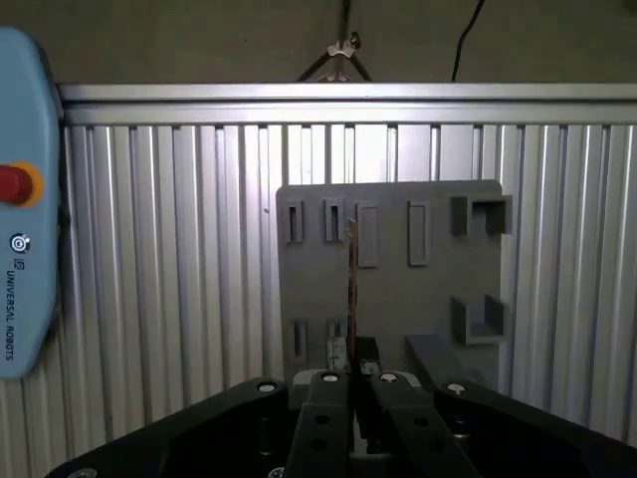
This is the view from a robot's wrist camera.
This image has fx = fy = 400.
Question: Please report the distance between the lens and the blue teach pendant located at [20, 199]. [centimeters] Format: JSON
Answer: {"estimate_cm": 31.4}

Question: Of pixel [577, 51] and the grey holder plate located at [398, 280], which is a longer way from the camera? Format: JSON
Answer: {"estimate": "pixel [577, 51]"}

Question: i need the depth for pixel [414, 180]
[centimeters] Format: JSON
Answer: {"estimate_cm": 36.2}

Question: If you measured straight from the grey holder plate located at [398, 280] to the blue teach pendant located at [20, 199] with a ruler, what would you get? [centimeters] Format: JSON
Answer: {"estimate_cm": 32.6}

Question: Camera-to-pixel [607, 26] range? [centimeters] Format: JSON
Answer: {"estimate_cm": 108.8}

